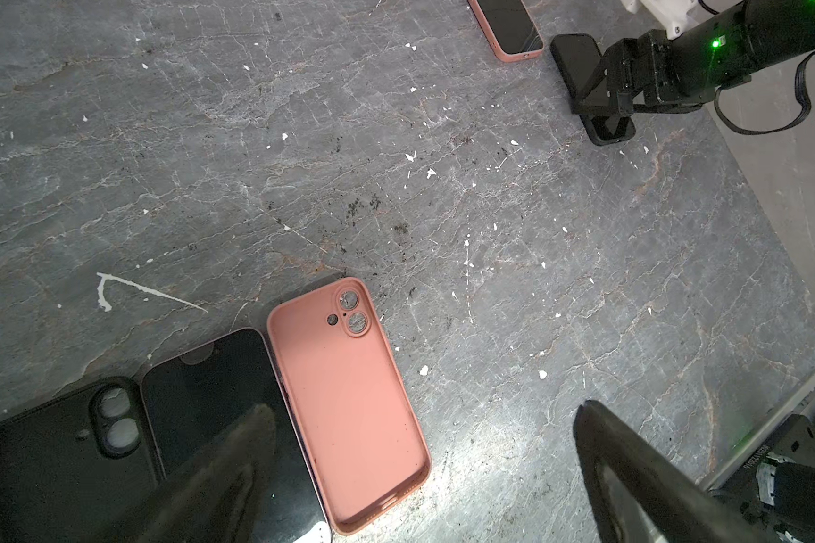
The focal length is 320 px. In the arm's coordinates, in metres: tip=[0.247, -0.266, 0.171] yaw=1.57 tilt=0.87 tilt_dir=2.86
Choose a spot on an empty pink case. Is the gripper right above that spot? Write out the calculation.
Empty pink case: at (352, 408)
Where the gripper would land: (362, 396)
Offset right in the image ≈ -0.007 m
Offset up in the image ≈ -0.008 m
Image right, in the arm's axes = (cos(yaw), sin(yaw)) = (cos(1.57), sin(1.57)) = (0.001, 1.000)
Image up, in the arm's axes = (-sin(yaw), cos(yaw)) = (-1.000, 0.001)
Move = offset right × image right + offset up × image up = -0.007 × (0.001, 1.000) + (-0.008) × (-1.000, 0.001) = (0.008, -0.007) m
Target = tip + move = (0.247, -0.266) + (0.008, -0.007) = (0.255, -0.273) m
Distance to move = √(0.008² + (-0.007)²) = 0.011 m
Lined up (within 0.02 m)? 0.011 < 0.02, so yes
